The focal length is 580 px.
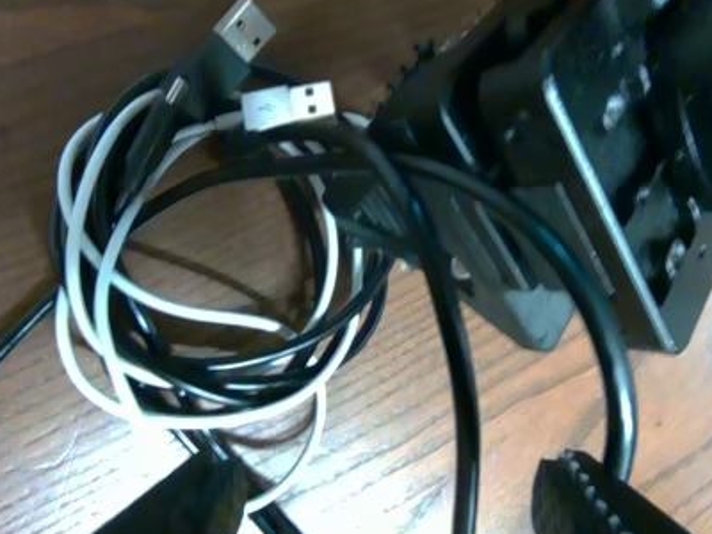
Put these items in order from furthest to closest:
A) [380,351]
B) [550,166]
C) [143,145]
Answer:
[380,351] > [143,145] > [550,166]

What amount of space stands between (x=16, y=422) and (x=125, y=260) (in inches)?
2.06

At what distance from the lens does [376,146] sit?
0.108 m

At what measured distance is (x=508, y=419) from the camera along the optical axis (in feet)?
0.723

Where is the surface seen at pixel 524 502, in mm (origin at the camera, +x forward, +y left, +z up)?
(223, -67, -94)

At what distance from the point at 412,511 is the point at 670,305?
0.136 metres

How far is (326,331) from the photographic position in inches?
6.79

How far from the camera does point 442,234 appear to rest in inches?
4.52

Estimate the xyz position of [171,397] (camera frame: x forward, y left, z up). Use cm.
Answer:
(17.0, 5.3, -3.8)

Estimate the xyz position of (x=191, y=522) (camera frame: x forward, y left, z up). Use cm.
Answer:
(7.9, 2.2, -3.4)

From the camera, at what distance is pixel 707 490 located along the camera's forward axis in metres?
0.262

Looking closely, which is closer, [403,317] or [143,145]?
[143,145]

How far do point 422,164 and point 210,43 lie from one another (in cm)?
8.9

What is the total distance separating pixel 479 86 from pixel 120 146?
0.342 ft

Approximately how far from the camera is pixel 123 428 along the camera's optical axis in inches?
6.76

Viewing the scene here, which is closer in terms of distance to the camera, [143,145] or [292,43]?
[143,145]

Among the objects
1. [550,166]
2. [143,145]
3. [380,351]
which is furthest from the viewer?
[380,351]

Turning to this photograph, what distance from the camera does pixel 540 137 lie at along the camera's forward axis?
3.41 inches

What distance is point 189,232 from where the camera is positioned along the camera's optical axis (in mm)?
178

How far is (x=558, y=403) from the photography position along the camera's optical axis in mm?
229

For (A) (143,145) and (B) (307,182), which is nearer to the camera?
(A) (143,145)

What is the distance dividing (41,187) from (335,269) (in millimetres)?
86
